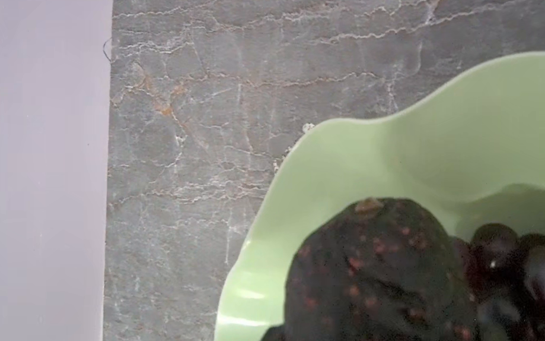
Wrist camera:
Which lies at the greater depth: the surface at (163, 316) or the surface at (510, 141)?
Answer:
Comparing how far the surface at (163, 316) and the surface at (510, 141) are from the camera, the farther is the surface at (163, 316).
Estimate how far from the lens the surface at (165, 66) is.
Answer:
The surface at (165, 66) sits 0.267 m from the camera.
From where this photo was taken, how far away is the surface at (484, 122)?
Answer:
The z-distance from the camera to the surface at (484, 122) is 0.100 m.
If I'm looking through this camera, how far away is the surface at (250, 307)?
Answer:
The surface at (250, 307) lies at roughly 0.163 m from the camera.
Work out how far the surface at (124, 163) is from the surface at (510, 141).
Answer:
From the surface at (124, 163) to the surface at (510, 141) it is 0.260 m.
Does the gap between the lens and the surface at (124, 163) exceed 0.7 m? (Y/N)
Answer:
N
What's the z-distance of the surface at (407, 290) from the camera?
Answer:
The camera's distance to the surface at (407, 290) comes out to 0.077 m.
